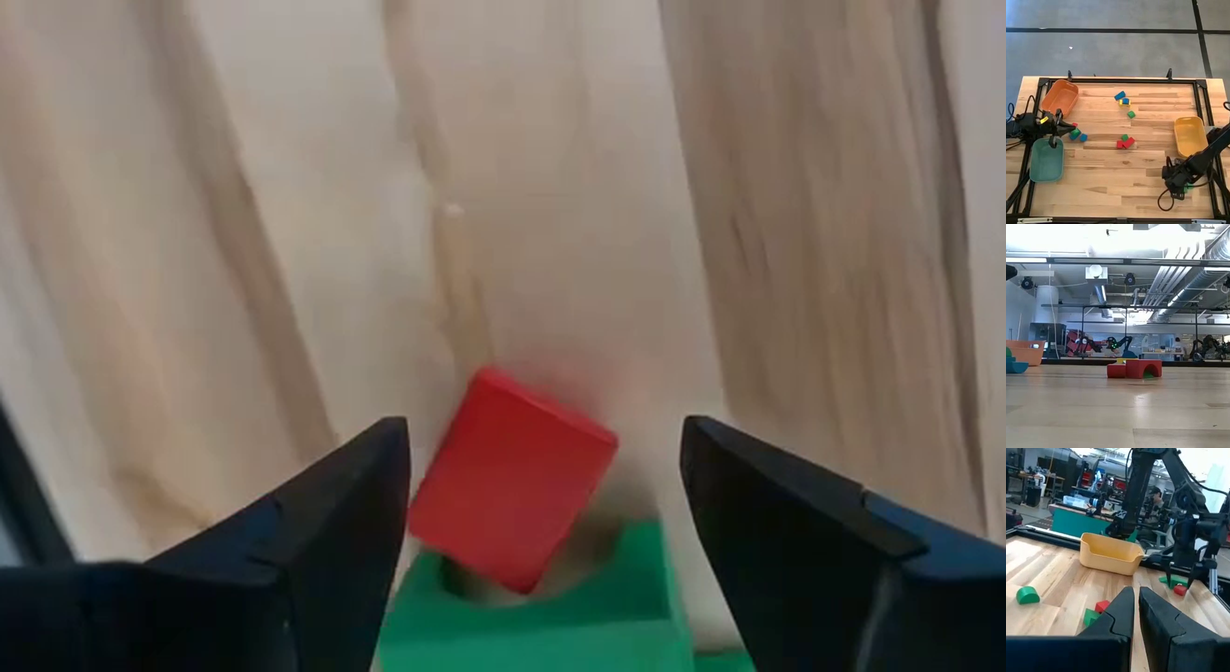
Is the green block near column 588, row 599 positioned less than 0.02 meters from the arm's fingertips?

nope

